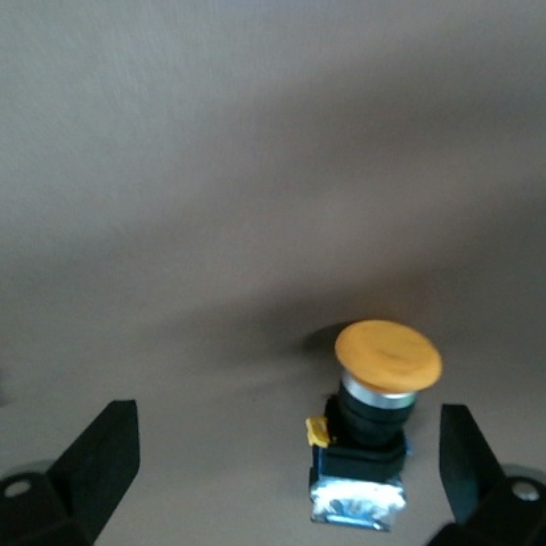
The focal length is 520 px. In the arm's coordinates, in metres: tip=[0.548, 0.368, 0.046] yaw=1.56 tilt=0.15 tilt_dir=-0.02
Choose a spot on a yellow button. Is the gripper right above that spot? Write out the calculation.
Yellow button: pixel (376, 420)
Spot straight below the gripper: (299, 347)
Gap right in the image ≈ 0.029 m
Gap up in the image ≈ -0.016 m
Image right, in the arm's axes = (cos(yaw), sin(yaw)) = (cos(1.56), sin(1.56)) = (0.011, 1.000)
Image up, in the arm's axes = (-sin(yaw), cos(yaw)) = (-1.000, 0.011)
Move = gap right × image right + gap up × image up = 0.029 × (0.011, 1.000) + (-0.016) × (-1.000, 0.011) = (0.016, 0.029) m
New position = tip + move = (0.548, 0.368) + (0.016, 0.029) = (0.564, 0.397) m
Distance to move = √(0.016² + 0.029²) = 0.033 m
Lined up (within 0.02 m)? 0.033 ≥ 0.02, so no
